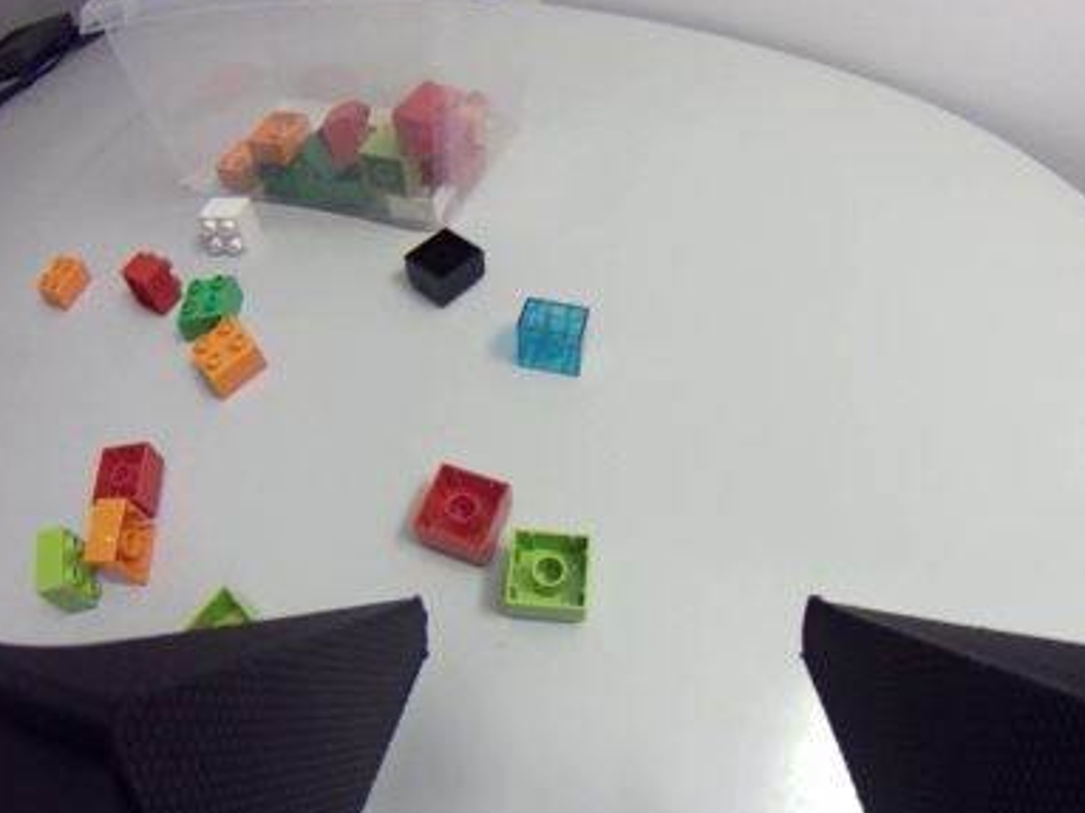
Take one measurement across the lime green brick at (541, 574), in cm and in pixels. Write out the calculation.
Real size ≈ 3.3 cm
Endpoints: (509, 572), (588, 579)
Apparent size = √((588 − 509)² + (579 − 572)²) = 79 px
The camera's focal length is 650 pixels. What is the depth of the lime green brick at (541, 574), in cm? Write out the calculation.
Depth = focal length × real size ÷ apparent size = 650 × 3.3 ÷ 79 = 27.2 cm
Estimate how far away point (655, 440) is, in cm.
30.7
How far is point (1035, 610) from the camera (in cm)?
27.9
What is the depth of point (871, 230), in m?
0.410
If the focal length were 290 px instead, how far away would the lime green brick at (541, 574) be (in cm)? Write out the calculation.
Depth = focal length × real size ÷ apparent size = 290 × 3.3 ÷ 79 = 12.1 cm
